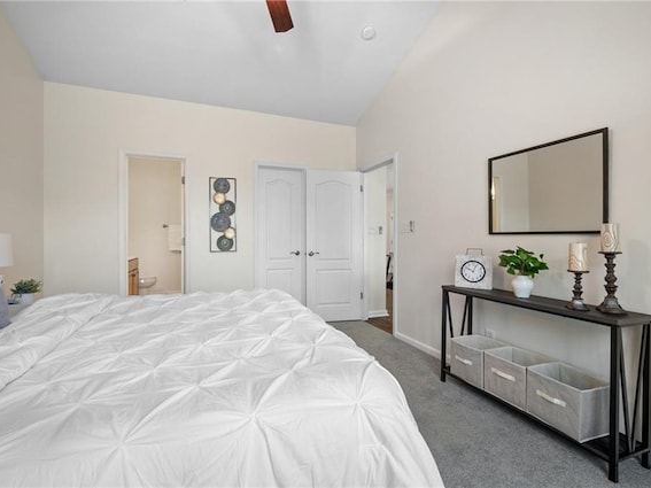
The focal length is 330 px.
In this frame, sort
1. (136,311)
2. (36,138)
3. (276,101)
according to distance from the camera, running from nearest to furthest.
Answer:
(136,311), (36,138), (276,101)

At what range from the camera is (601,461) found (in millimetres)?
1736

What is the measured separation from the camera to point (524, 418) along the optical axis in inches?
82.1

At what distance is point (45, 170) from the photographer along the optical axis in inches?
129

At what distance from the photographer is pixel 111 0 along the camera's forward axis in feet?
8.72

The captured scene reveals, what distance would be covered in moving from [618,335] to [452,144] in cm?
193

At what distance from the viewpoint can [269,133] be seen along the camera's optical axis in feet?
13.9

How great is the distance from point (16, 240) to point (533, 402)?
4.09 metres

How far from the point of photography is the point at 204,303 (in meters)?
2.07

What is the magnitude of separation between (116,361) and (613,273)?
2.38 meters

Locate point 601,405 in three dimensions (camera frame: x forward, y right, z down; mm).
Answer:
(1767, 1418, 835)

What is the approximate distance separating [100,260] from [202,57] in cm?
241

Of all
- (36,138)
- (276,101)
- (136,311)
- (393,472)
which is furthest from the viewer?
(276,101)

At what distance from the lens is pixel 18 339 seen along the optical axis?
115 centimetres

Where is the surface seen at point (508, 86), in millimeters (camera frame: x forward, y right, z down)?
(2506, 1349, -1169)

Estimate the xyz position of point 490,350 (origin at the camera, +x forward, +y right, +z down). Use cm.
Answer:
(234, 114, 74)

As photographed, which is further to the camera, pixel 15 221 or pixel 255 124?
pixel 255 124

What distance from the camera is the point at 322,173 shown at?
4.35 meters

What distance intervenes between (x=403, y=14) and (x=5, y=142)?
3645 millimetres

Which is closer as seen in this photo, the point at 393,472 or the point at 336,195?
the point at 393,472

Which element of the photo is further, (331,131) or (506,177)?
(331,131)

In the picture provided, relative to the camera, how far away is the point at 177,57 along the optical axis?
3.25 metres

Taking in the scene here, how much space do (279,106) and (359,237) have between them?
6.51ft
